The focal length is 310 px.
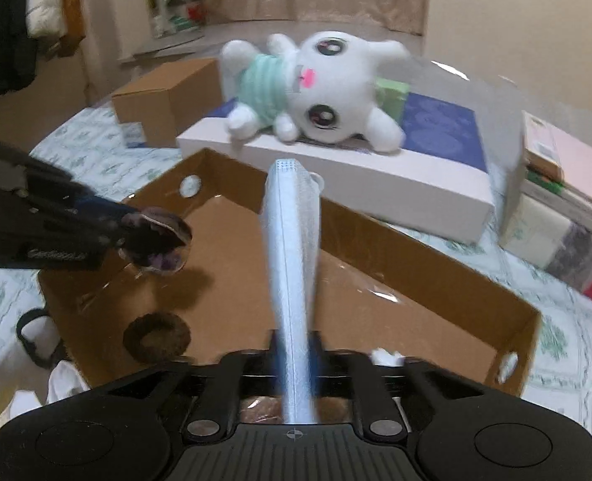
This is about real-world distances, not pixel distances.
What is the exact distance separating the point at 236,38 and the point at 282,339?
1481 mm

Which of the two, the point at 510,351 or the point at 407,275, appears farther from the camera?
the point at 407,275

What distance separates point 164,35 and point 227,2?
542mm

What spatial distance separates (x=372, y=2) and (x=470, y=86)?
45.00 inches

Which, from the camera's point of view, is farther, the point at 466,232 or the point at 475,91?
the point at 475,91

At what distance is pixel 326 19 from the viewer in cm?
148.0

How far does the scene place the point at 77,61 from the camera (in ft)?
3.453

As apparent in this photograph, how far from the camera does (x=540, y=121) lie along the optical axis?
29.6 cm

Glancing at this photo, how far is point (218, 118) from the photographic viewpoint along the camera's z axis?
374 mm

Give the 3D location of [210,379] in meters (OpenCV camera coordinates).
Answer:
(-0.023, 0.036, 0.074)

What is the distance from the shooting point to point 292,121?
0.993ft

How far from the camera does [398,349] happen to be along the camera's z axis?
0.215 m

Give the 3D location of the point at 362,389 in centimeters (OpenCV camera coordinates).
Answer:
(1.7, 3.7, 7.0)

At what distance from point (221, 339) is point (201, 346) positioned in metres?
0.017

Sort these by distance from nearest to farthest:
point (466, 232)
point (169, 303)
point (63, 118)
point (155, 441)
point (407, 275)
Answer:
1. point (155, 441)
2. point (407, 275)
3. point (169, 303)
4. point (466, 232)
5. point (63, 118)

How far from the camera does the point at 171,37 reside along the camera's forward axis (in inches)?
52.67

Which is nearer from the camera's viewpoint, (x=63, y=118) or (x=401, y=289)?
(x=401, y=289)

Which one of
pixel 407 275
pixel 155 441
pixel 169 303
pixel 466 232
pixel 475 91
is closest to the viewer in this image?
pixel 155 441

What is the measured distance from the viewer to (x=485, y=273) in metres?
0.261

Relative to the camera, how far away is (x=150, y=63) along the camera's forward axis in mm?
1244

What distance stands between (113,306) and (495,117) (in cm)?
72.3

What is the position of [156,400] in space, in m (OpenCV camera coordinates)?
(-0.033, 0.037, 0.061)

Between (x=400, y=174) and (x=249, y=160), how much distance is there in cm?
15.8
